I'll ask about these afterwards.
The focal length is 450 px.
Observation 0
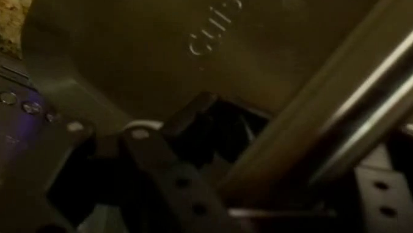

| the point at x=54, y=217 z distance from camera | 0.091 metres |
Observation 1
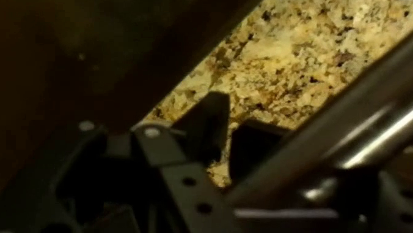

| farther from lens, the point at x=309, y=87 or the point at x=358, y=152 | the point at x=309, y=87 |
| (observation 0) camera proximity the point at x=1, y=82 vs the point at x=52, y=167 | the point at x=52, y=167 |
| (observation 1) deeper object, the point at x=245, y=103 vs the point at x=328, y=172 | the point at x=245, y=103 |
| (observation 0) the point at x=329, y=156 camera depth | 0.107 metres |
